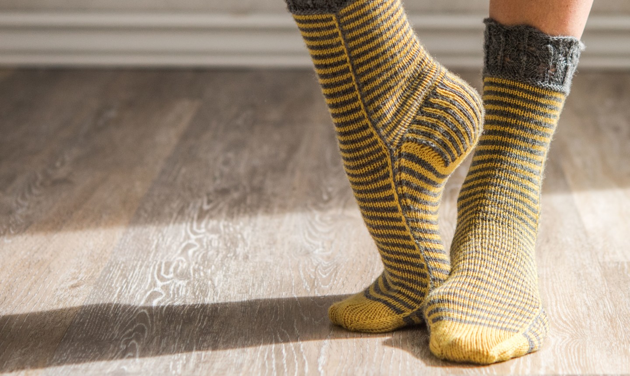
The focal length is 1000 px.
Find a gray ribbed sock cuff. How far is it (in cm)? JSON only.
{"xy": [530, 56], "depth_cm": 98.7}
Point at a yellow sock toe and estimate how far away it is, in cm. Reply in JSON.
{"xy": [365, 315], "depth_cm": 97.6}
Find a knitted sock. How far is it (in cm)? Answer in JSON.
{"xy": [502, 203], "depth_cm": 101.5}
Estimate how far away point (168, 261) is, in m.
1.162
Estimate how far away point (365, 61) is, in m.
0.925
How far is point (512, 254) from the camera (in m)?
0.996
